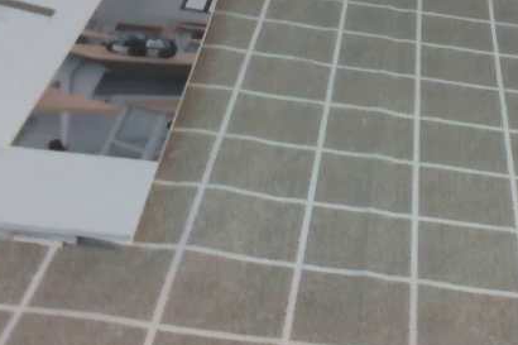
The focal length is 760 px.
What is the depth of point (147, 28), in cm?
42.8
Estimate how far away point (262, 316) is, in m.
0.30
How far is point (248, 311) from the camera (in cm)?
30.5
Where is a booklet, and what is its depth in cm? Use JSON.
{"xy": [73, 173], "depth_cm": 33.5}
